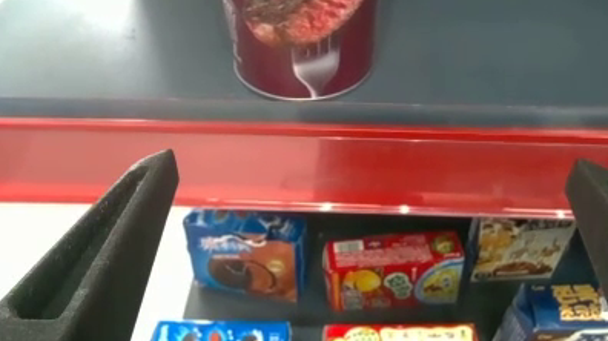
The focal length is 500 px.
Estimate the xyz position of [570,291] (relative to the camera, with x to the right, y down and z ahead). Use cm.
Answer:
(22.0, 9.9, 39.6)

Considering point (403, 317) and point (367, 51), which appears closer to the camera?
point (367, 51)

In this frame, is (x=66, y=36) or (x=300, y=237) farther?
(x=300, y=237)

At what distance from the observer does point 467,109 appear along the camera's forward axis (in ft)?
0.68

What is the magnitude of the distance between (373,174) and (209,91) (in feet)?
0.27

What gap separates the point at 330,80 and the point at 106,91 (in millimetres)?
101

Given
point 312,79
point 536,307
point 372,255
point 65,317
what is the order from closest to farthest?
1. point 65,317
2. point 312,79
3. point 536,307
4. point 372,255

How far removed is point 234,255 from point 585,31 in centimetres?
38.3

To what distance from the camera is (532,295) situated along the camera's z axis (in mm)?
399

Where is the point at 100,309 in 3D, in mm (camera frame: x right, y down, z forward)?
(-35, 24, 86)

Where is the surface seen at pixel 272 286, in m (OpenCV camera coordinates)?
(-0.034, 0.126, 0.543)

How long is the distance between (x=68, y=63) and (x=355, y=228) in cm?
35.9

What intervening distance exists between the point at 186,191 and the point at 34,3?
155mm

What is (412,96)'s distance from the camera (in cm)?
21.4

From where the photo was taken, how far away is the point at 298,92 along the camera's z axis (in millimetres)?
212

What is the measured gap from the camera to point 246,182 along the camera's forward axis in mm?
222

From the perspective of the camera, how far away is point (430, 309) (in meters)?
0.53

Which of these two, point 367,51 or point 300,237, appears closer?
point 367,51

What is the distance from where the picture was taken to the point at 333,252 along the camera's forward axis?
506 mm

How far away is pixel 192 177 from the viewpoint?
8.77 inches

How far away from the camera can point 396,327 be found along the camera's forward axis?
0.46 metres

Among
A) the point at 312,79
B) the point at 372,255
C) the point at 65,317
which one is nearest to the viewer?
the point at 65,317

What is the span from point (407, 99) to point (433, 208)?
5.0 centimetres
